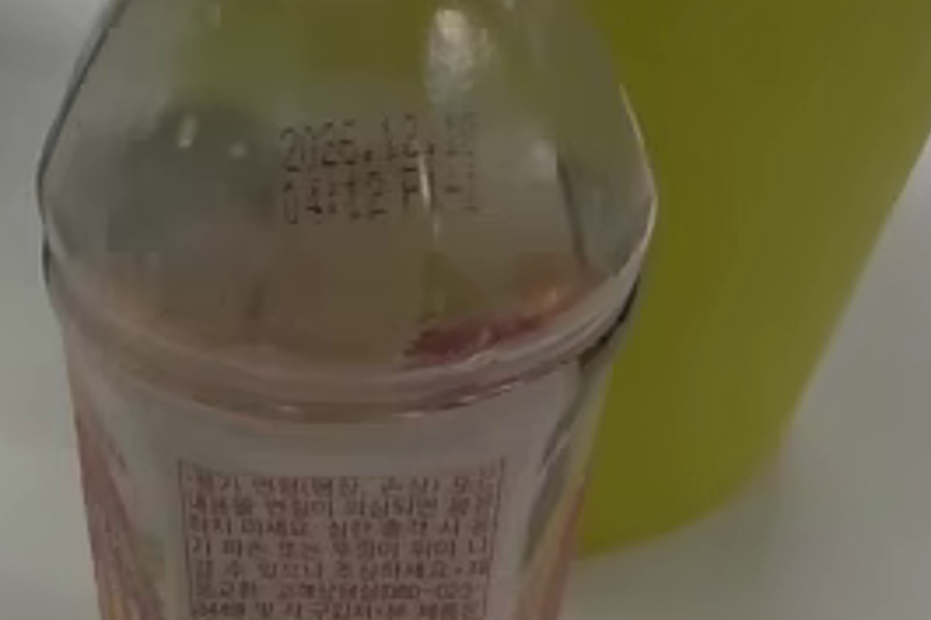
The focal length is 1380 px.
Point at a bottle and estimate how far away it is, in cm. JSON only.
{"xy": [344, 246], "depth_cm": 12.7}
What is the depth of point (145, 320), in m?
0.136
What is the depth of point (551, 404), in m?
0.142
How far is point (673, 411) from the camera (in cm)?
28.1
